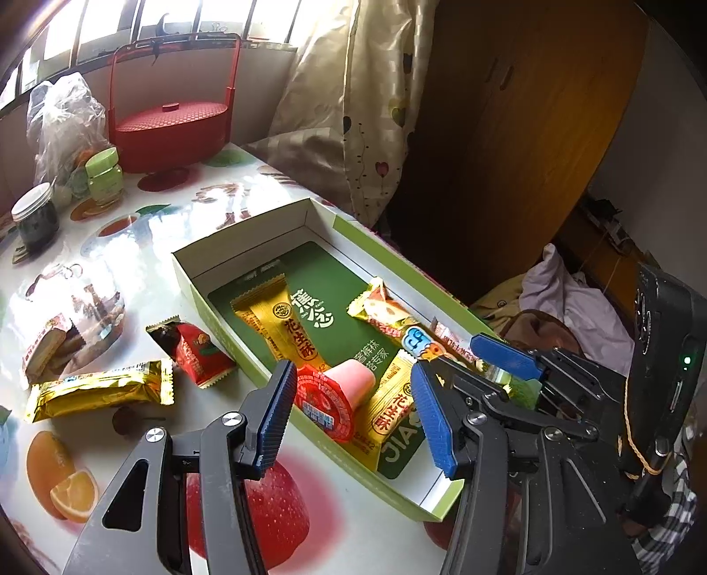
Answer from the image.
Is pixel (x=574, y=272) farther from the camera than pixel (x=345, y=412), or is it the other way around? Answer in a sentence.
That's pixel (x=574, y=272).
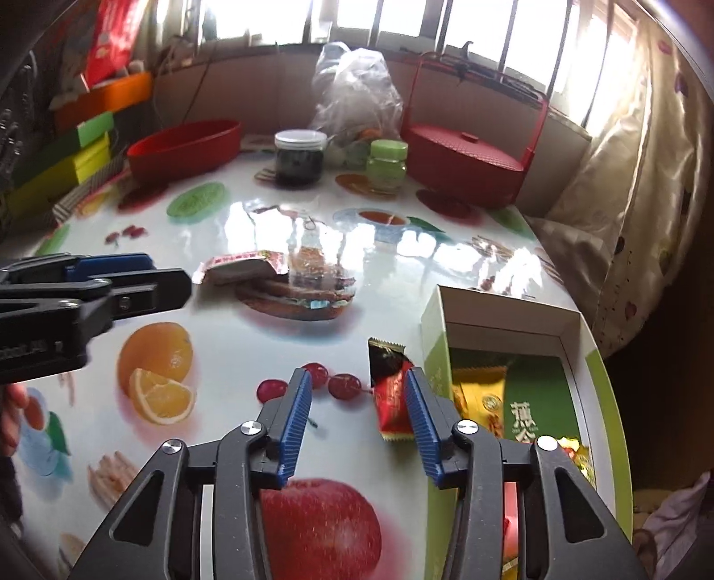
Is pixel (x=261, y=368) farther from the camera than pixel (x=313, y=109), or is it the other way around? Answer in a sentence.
That's pixel (x=313, y=109).
